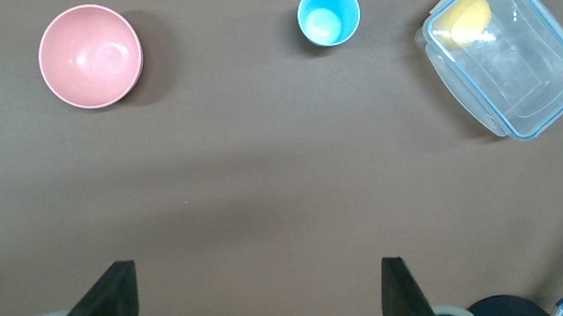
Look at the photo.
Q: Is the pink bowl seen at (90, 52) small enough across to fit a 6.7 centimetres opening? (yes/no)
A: No
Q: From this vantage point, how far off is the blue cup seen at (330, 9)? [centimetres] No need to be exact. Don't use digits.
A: Fifty-eight centimetres
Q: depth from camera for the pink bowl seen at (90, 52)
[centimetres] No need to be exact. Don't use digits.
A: Fifty-eight centimetres
